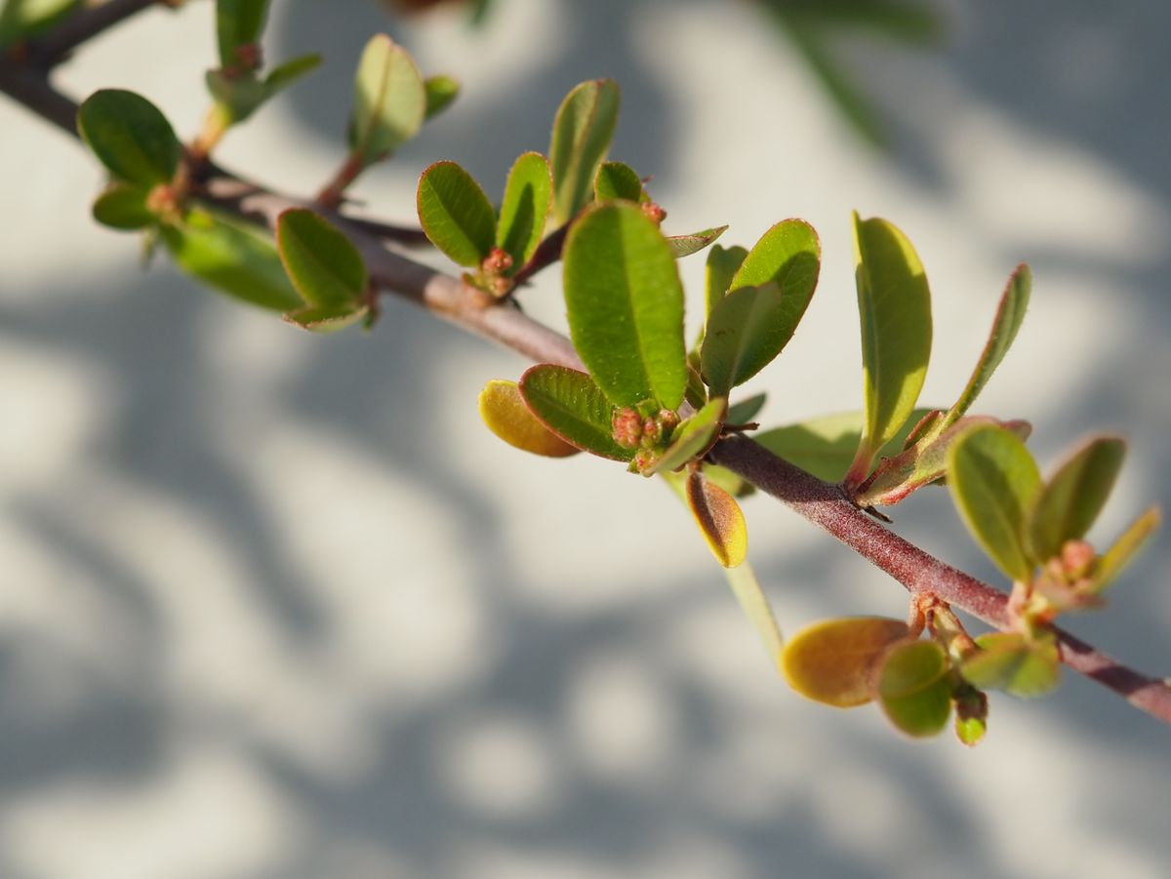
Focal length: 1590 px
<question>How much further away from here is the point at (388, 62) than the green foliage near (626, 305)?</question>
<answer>Compared with the green foliage near (626, 305), the point at (388, 62) is farther from the lens by 44 millimeters.</answer>
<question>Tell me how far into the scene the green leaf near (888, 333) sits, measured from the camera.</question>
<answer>The green leaf near (888, 333) is at a depth of 138 millimeters.</answer>
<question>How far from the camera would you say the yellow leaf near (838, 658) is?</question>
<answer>Seen from the camera, the yellow leaf near (838, 658) lies at a depth of 124 millimeters.</answer>
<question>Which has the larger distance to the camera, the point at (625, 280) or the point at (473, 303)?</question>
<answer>Checking the point at (625, 280) against the point at (473, 303), the farther from the camera turns out to be the point at (473, 303).</answer>
